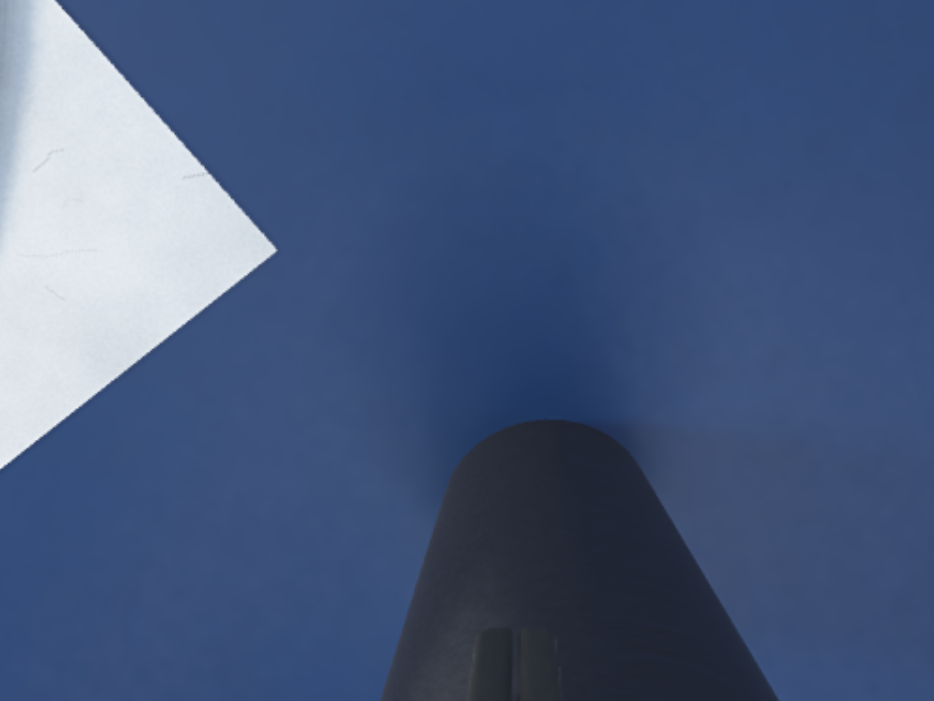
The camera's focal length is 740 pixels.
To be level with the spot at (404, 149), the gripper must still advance 4 in.
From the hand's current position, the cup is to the right.
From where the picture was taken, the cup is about 4 in away.
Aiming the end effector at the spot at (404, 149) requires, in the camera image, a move up.
